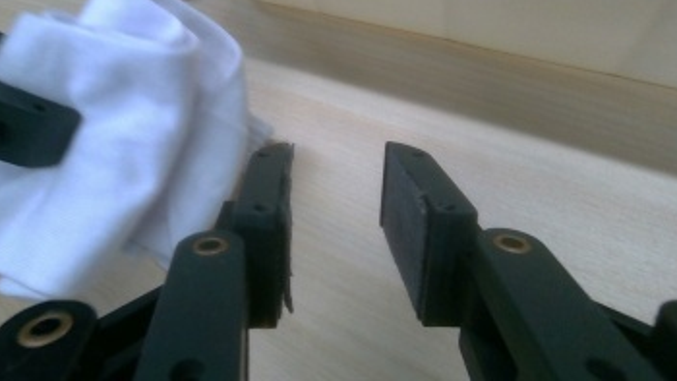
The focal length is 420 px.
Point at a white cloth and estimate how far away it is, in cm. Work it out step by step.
Location: (136, 62)
Endpoints: (8, 293), (185, 5)
Size in the image = sqrt((185 - 8)^2 + (293 - 5)^2) = 338 px
True size: about 9.9 cm
Distance from the camera = focal length * true size / size in the image = 420 * 9.9 / 338 = 12.3 cm
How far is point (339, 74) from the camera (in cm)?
18.0
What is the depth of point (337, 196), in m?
0.161
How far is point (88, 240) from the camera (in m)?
0.119
